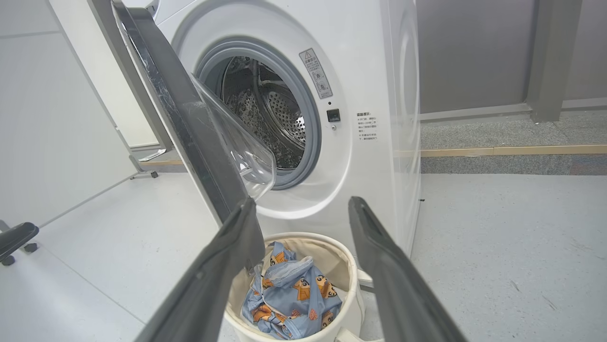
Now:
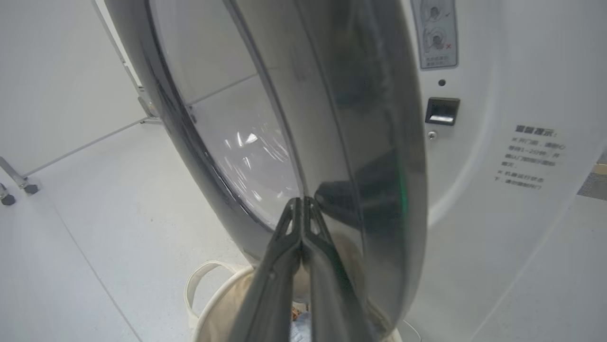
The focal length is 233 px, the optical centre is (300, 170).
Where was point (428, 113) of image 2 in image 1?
[328, 117]
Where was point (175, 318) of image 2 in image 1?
hidden
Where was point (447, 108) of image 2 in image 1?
[336, 114]
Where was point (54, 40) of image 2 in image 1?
[55, 111]
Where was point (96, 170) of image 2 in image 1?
[94, 223]
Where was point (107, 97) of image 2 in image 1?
[101, 157]
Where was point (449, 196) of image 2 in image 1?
[348, 153]
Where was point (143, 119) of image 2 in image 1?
[133, 175]
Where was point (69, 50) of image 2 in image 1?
[68, 119]
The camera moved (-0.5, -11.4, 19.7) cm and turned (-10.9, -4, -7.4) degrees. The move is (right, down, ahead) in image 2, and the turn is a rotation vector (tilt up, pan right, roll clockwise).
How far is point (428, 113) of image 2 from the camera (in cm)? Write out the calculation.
In image 1: (328, 117)
Lens distortion: small
Corrected for the turn = (328, 117) rotated by (10.9, 4, 7.4) degrees = (357, 72)
Parallax in x = 357 - 428 = -71 px
Pixels from centre = 357 - 300 = 57 px
Depth = (focal length × move right - pixels from centre × move ahead) / parallax = (233 × (-0.5) - 57 × 19.7) / (-71) = (-116.5 - 1122.9) / (-71) = -1239.4 / (-71) = 17.5 cm
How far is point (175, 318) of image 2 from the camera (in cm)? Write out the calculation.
In image 1: hidden, so can't triangulate
Depth ≈ 58.0 cm
